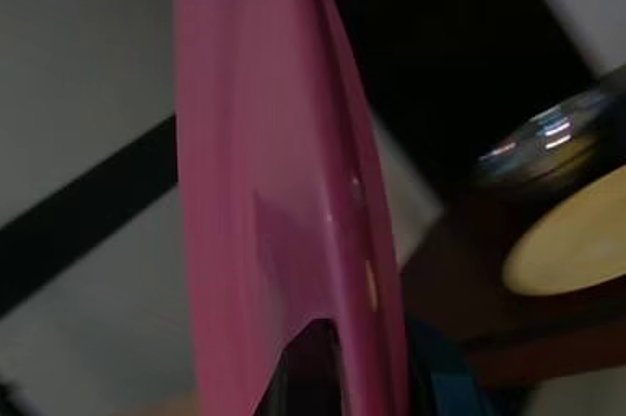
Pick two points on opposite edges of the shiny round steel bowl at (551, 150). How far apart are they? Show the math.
Actual size ~ 13.2 cm
Edge pixels: (501, 188), (603, 112)
Size in the image = sqrt((603 - 501)**2 + (188 - 112)**2) = 127 px
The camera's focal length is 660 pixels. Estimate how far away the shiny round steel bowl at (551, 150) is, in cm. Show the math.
Distance from the camera = focal length * actual size / size in the image = 660 * 13.2 / 127 = 68.6 cm
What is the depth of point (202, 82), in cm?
18.3
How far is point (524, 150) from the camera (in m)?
0.766
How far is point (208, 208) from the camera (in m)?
0.199
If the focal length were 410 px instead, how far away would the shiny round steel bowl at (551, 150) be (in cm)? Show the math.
Distance from the camera = focal length * actual size / size in the image = 410 * 13.2 / 127 = 42.6 cm
